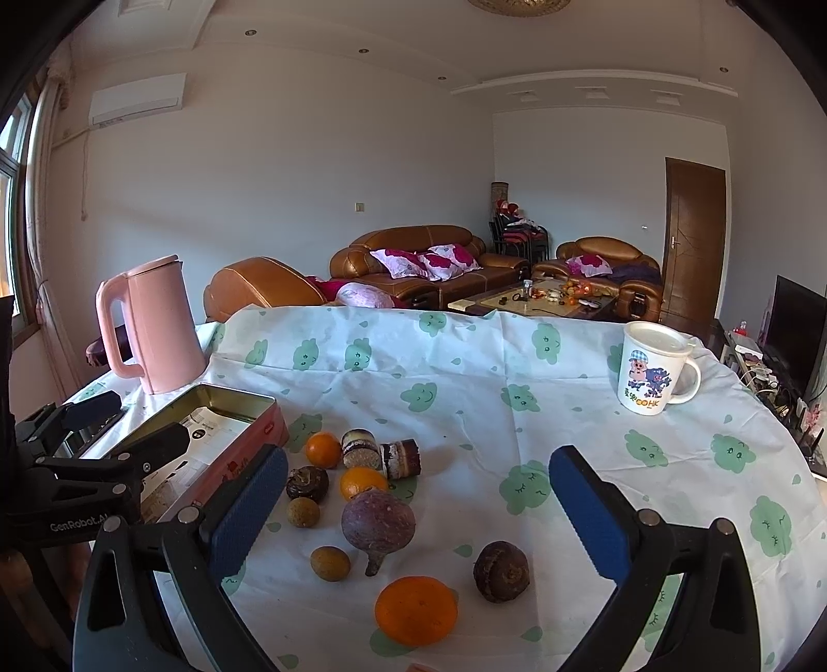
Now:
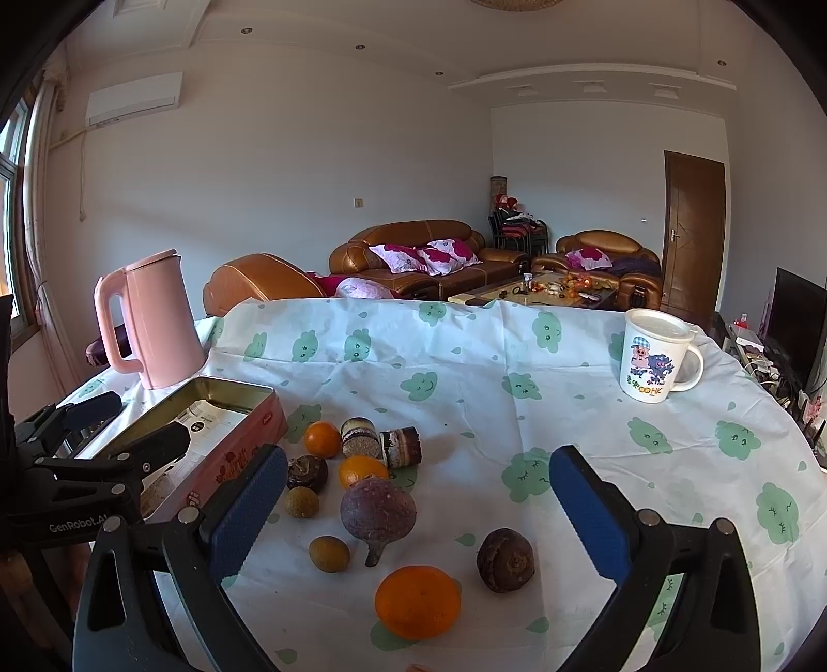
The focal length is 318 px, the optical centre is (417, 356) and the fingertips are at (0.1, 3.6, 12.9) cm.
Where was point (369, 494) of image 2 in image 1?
[370, 506]
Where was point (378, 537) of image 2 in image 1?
[378, 548]
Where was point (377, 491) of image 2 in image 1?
[377, 503]
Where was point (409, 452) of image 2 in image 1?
[409, 464]
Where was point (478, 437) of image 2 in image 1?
[477, 448]
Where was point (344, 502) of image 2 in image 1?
[345, 514]
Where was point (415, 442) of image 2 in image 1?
[414, 455]
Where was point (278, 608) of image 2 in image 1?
[281, 615]
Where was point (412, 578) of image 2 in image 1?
[411, 588]
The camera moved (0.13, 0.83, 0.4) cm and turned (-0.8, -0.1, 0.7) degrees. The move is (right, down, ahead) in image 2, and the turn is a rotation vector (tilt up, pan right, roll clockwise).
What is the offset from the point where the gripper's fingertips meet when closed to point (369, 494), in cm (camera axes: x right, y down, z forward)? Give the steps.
In image 1: (370, 506)
Lens distortion: small
Without the rotation = (370, 506) rotated by (0.8, 0.1, -0.7) degrees = (373, 501)
Disparity in y = 501 − 494 = 7 px, too small to triangulate
Depth ≈ 18.5 cm
Right of the camera ≈ -3.0 cm
Down from the camera ≈ 8.7 cm
Offset = (right, down, depth) − fingertips = (-3.0, 8.7, 18.5) − (0.1, 3.6, 12.9) = (-3.1, 5.1, 5.6) cm
Is that point where the fingertips would close? no
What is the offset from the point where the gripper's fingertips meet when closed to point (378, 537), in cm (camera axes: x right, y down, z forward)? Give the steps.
In image 1: (378, 548)
Lens distortion: too large to triangulate
Depth ≈ 17.6 cm
Right of the camera ≈ -2.5 cm
Down from the camera ≈ 11.5 cm
Offset = (right, down, depth) − fingertips = (-2.5, 11.5, 17.6) − (0.1, 3.6, 12.9) = (-2.6, 7.9, 4.7) cm
Is that point where the fingertips would close? no
